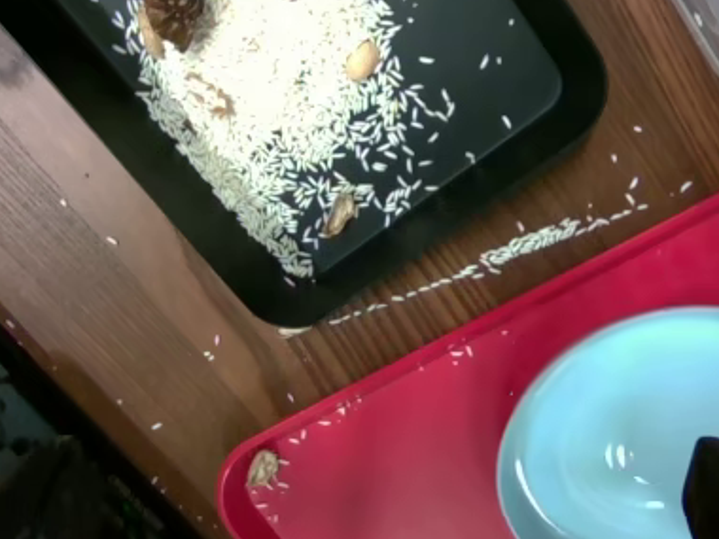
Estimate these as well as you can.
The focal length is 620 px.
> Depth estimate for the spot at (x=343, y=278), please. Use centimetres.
31.2
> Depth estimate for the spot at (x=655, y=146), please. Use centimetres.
28.2
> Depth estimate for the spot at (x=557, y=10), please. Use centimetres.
25.8
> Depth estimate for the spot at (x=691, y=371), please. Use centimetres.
31.3
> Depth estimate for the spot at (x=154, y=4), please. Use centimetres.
25.5
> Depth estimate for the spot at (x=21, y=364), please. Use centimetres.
34.6
